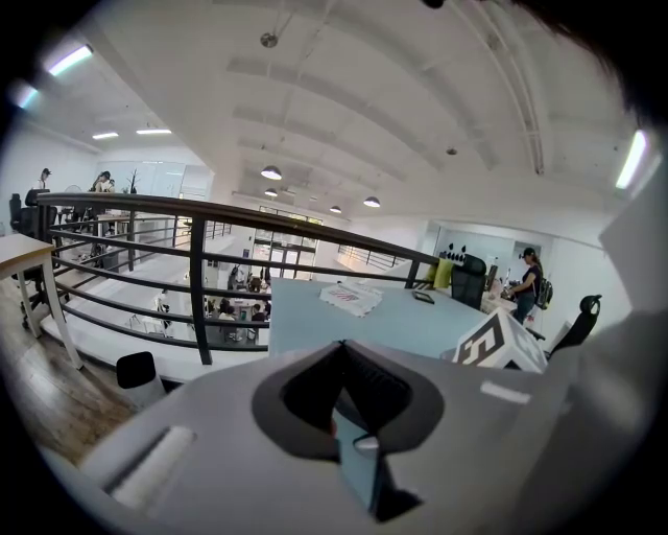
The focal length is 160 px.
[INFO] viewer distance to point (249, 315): 170.0 in
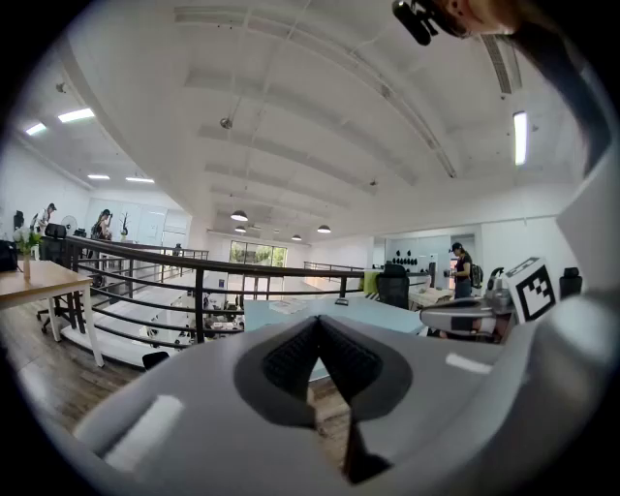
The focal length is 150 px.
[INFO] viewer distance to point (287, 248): 270.7 in
